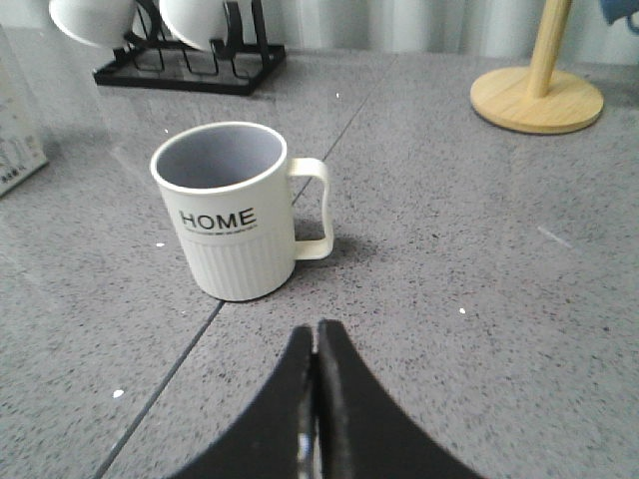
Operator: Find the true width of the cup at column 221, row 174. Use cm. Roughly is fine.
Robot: 10 cm
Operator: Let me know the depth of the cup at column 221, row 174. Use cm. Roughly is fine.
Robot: 34 cm
